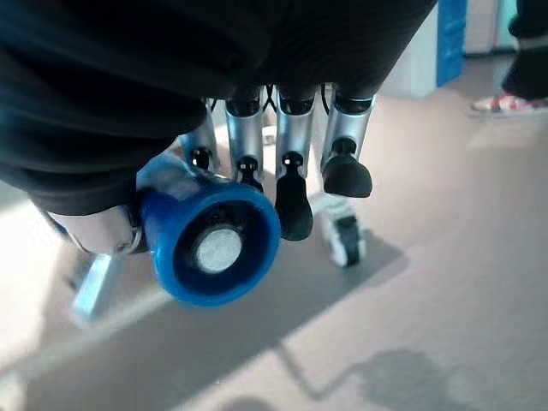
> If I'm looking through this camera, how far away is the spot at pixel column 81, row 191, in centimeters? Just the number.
5.6
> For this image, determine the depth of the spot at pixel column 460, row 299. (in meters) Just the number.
0.453
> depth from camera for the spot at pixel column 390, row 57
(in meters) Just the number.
0.069
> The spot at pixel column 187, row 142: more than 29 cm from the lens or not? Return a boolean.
False
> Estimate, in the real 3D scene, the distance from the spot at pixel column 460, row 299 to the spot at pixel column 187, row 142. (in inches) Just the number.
20.2
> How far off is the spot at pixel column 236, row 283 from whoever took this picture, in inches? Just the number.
3.3
